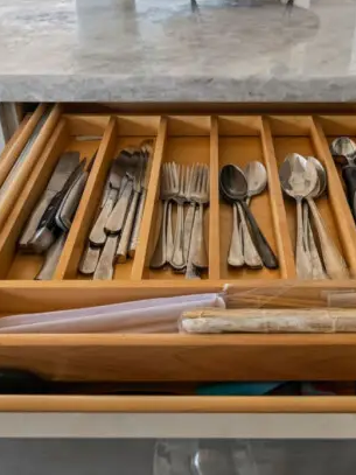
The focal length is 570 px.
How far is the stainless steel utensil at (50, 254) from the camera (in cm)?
66.1
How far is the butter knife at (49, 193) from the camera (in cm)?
75.2
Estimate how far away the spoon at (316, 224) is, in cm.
69.8
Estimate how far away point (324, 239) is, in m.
0.686
